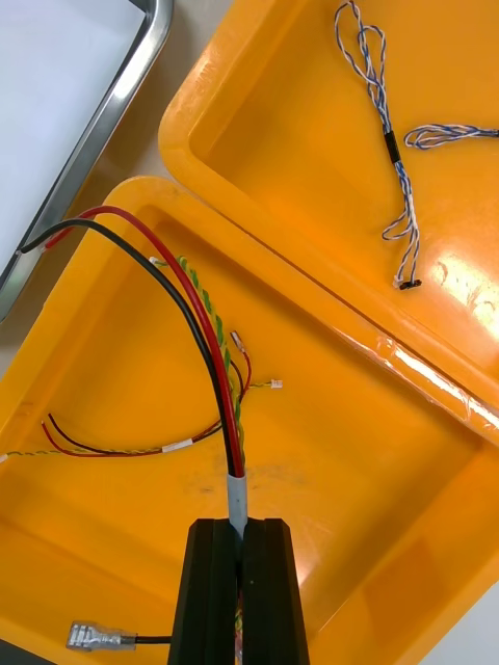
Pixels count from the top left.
> Pixel (420, 215) and pixel (319, 645): which is further from the camera?
Pixel (319, 645) is more distant.
> Range to pixel (469, 536)? Roughly is fine.
Roughly 29 cm from the viewpoint.
> Give the depth of pixel (276, 481) relative to the camera. Roughly is fine.
About 32 cm.
> What's the camera-distance offset of pixel (78, 29) beyond pixel (287, 557)? Roughly is fine.
Around 15 cm, I think.
> Pixel (319, 645) is how far from pixel (420, 215)? Roughly is fine.
The distance is about 36 cm.
> Guess how far pixel (334, 110) is from the lens. Roughly is fine.
Estimated at 26 cm.
